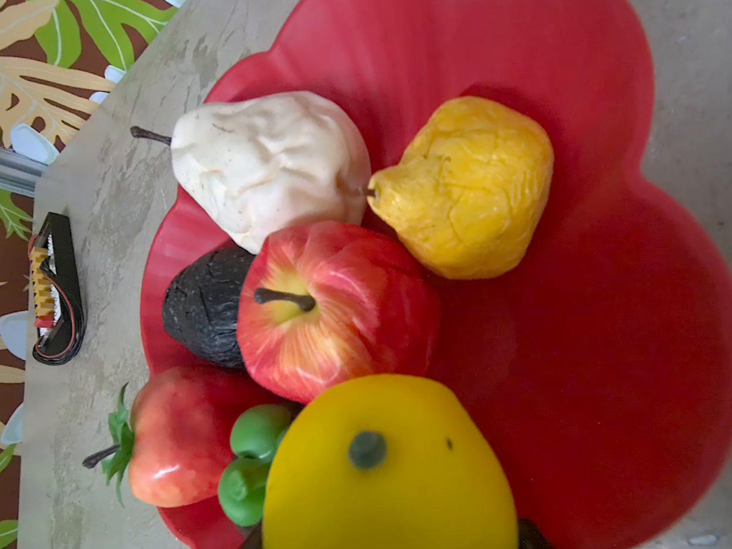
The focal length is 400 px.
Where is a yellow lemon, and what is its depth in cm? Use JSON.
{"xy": [391, 532], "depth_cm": 7.3}
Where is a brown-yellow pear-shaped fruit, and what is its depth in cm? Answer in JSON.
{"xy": [462, 196], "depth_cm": 11.8}
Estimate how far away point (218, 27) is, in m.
0.305
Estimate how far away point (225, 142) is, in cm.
15.2
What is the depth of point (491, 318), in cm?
15.9
